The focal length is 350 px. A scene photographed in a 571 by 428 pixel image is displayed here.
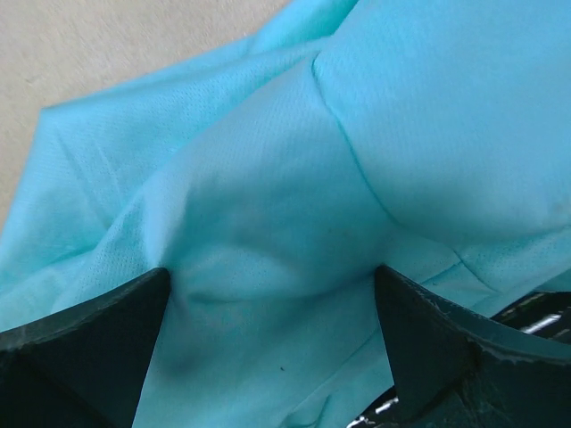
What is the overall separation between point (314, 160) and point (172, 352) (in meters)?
0.10

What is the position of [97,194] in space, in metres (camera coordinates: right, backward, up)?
(-0.081, -0.145, 0.009)

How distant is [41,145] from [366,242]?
139 mm

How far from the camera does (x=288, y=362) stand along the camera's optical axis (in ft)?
0.48

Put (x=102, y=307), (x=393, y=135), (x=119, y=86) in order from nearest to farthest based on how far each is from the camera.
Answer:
(x=102, y=307) < (x=393, y=135) < (x=119, y=86)

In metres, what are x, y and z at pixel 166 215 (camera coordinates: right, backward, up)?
(-0.047, -0.130, 0.001)

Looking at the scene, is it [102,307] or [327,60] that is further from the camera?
[327,60]

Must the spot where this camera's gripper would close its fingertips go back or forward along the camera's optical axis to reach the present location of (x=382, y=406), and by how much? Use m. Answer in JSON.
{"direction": "forward", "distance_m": 0.028}

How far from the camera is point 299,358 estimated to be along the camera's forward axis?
14.8cm

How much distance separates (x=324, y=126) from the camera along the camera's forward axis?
0.401 ft

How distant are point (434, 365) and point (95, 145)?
0.469 feet

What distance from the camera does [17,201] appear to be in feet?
0.48

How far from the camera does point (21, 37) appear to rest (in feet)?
0.48

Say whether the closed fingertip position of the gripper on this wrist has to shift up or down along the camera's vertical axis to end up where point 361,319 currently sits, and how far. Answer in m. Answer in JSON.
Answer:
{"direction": "down", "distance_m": 0.019}

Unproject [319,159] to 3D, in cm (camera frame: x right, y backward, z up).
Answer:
(1.1, -12.5, 2.1)

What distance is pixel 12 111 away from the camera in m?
0.16

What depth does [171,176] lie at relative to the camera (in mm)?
129

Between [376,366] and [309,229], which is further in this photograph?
[376,366]

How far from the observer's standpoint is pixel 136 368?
0.378 feet

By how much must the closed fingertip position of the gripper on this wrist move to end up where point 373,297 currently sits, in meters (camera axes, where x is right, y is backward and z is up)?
(0.044, 0.000, -0.009)

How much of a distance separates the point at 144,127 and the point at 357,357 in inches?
5.17

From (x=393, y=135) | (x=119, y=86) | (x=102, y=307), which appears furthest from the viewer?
(x=119, y=86)

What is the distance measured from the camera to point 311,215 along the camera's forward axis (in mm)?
132

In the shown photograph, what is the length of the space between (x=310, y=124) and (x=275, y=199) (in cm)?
3.0

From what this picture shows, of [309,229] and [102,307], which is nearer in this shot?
[102,307]

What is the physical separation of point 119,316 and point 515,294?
0.489ft

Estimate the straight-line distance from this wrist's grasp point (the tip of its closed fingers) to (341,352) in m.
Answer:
0.05
